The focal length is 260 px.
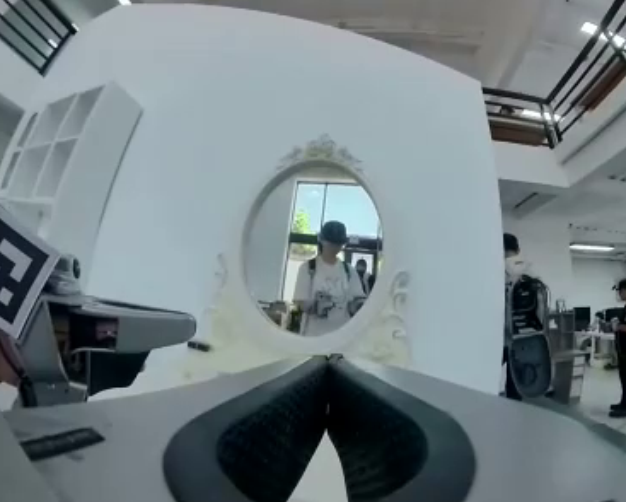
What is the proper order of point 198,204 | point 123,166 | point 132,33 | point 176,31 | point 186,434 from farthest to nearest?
point 132,33
point 176,31
point 123,166
point 198,204
point 186,434

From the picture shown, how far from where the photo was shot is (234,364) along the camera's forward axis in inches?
29.83

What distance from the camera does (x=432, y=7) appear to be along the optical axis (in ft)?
10.173

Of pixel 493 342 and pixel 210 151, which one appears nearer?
pixel 493 342

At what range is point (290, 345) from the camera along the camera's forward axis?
732mm

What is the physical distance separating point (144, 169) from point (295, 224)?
0.773m

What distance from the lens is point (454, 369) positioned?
68.6 centimetres

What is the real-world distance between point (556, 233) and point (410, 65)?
418.3 cm

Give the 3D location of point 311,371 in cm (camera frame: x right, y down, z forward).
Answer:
(-0.1, 5.0, 10.3)

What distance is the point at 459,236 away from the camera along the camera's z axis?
29.84 inches

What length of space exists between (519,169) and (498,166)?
0.839 ft

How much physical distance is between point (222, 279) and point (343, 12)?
209.45 inches

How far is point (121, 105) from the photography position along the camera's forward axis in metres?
0.995

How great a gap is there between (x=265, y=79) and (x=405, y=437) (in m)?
1.285

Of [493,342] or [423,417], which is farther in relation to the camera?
[493,342]

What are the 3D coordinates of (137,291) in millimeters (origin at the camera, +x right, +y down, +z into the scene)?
(-681, 166, 908)

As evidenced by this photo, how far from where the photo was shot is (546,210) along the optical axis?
10.076 feet

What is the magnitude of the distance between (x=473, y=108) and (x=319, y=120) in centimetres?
63.7

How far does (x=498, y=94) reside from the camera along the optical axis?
2.491 m

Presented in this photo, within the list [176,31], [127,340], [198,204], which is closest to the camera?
[127,340]

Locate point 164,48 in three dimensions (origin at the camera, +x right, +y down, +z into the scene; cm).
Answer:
(-97.2, -124.6, 123.2)

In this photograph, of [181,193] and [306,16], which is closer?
[181,193]

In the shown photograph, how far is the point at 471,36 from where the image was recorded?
11.338 ft
